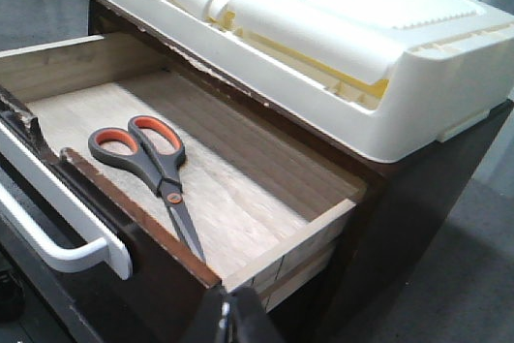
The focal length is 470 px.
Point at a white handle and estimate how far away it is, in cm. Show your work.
Location: (104, 246)
Opposite edges: (14, 225), (60, 180)
Span in pixels = √((60 − 14)² + (225 − 180)²) = 64 px
Actual span ≈ 3.7 cm
Distance from the camera = focal length × actual span ÷ span in pixels = 470 × 3.7 ÷ 64 = 27.2 cm
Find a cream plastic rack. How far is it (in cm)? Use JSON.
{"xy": [389, 60], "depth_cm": 28.3}
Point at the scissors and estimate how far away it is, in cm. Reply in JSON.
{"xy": [155, 167], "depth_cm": 38.9}
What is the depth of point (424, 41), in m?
0.30
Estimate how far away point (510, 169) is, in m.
0.72
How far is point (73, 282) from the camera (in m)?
0.45
